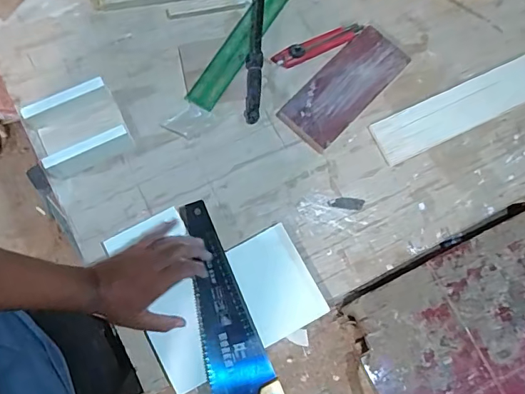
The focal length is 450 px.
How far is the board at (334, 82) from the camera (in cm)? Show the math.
Edges: (297, 134), (390, 41)
Actual size parallel to the image plane ≈ 20.6 cm
Size in the image = √((390 - 297)² + (134 - 41)²) = 132 px
Depth = focal length · actual size / size in the image = 450 · 20.6 / 132 = 70.2 cm
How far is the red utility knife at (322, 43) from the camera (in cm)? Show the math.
Edges: (274, 63), (363, 26)
Actual size parallel to the image plane ≈ 15.3 cm
Size in the image = √((363 - 274)² + (63 - 26)²) = 96 px
Depth = focal length · actual size / size in the image = 450 · 15.3 / 96 = 71.7 cm
